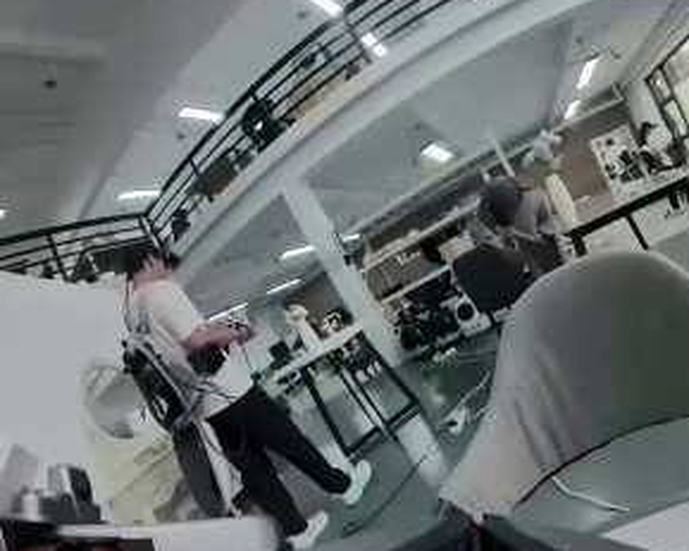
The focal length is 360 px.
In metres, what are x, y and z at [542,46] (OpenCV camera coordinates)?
(2.027, -2.800, 3.535)

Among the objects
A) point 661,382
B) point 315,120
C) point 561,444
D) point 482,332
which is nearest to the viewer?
point 661,382

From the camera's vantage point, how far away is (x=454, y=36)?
3053mm

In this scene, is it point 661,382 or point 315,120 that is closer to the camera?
point 661,382

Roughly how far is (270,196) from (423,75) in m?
2.070

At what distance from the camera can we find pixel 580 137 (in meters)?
4.932

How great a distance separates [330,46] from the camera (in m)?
3.966

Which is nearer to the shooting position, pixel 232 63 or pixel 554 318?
pixel 554 318

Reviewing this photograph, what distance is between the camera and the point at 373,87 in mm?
3471

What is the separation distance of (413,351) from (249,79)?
5.972 metres

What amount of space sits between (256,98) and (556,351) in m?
4.788

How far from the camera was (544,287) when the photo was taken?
1.503 feet

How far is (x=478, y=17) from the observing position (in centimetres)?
285.2

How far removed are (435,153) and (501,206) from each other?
3.052 meters

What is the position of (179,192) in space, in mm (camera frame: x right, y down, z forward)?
(-2352, -1187, 5397)

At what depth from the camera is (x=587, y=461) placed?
2.990 ft

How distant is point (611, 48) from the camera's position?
147.75 inches

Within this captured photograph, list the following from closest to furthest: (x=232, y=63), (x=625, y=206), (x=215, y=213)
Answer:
(x=625, y=206) < (x=215, y=213) < (x=232, y=63)

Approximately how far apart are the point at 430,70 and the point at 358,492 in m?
3.486

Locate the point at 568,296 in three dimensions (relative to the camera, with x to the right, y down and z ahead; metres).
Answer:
(0.302, 0.022, 0.430)

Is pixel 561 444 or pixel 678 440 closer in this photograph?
pixel 561 444

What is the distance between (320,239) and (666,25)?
18.169 ft

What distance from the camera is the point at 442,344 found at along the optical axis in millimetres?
3368
